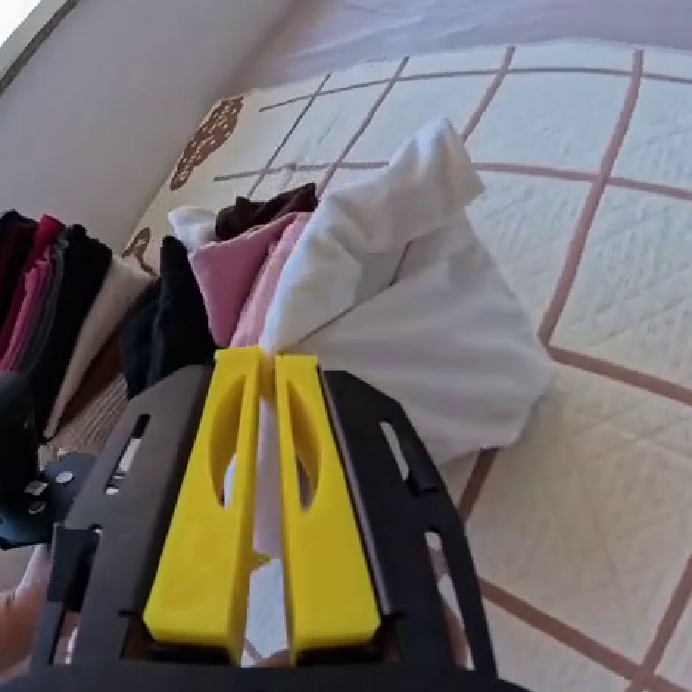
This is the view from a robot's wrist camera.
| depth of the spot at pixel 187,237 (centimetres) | 33 |
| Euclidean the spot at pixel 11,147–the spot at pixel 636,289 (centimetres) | 109 |
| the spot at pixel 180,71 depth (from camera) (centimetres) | 91 |
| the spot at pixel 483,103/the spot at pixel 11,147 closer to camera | spot at pixel 483,103 |
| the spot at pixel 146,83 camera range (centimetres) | 85 |
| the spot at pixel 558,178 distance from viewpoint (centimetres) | 37 |
